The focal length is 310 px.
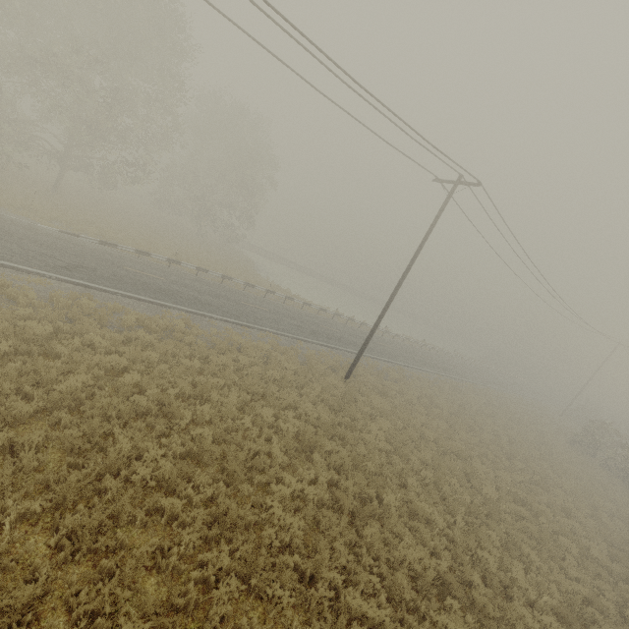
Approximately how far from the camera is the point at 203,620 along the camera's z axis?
17.6 feet

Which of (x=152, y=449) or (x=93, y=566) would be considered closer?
(x=93, y=566)

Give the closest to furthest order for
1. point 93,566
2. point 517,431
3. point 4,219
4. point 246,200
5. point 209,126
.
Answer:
1. point 93,566
2. point 4,219
3. point 517,431
4. point 209,126
5. point 246,200

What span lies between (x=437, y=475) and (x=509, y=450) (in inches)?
441

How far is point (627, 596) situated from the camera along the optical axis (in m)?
10.8

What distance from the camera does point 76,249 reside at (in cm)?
1698

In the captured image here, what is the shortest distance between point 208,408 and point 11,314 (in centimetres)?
700

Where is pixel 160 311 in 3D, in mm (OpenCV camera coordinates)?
(-7538, -169, 15414)

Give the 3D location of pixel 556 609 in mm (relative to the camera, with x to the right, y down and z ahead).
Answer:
(6710, 8180, 8711)

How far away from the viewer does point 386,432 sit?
13.9m

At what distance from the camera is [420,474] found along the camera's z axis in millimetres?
12586

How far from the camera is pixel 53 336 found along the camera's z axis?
32.9 feet

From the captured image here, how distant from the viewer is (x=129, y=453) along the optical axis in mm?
7309

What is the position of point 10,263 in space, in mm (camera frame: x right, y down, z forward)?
(-12173, -2026, 12586)

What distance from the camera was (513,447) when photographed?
21.4m

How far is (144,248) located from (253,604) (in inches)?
934

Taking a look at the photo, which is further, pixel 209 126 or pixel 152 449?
pixel 209 126

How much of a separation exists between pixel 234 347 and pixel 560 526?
16334mm

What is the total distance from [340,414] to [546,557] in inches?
340

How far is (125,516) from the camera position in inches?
233

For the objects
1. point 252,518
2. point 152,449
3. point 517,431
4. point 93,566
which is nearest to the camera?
point 93,566
